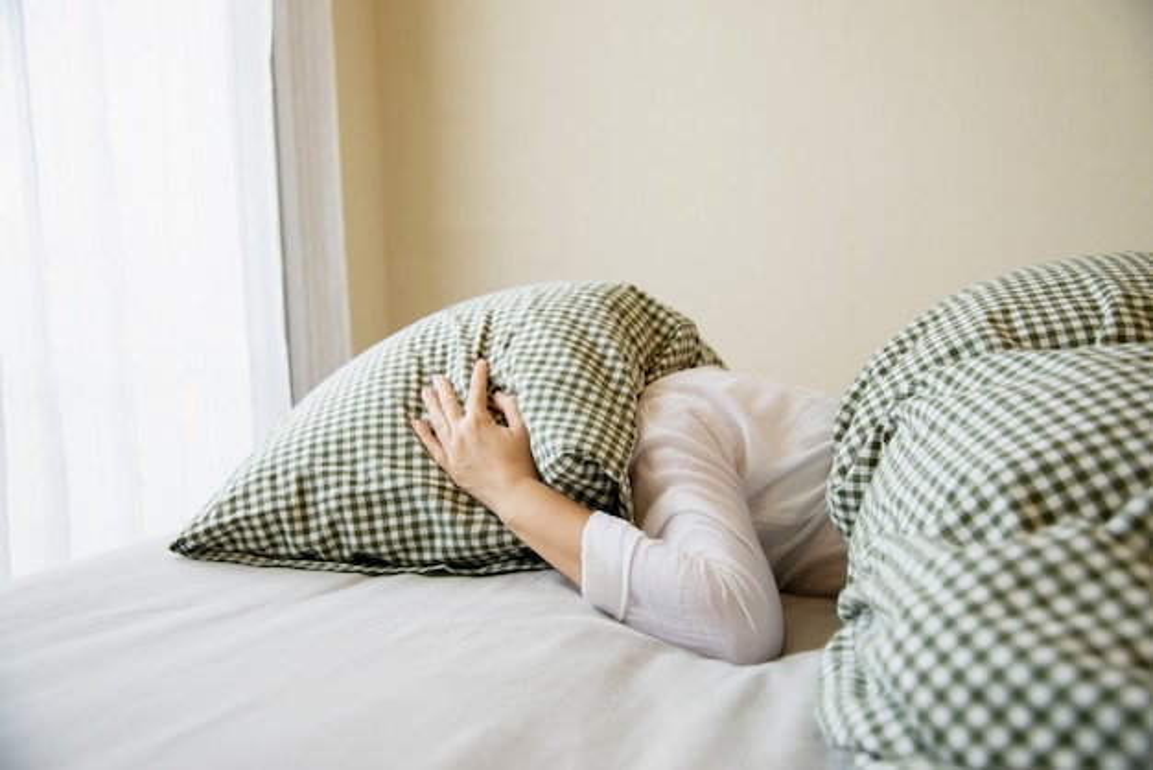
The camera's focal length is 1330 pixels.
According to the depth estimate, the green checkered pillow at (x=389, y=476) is one hundred thirty-five centimetres from the camera.
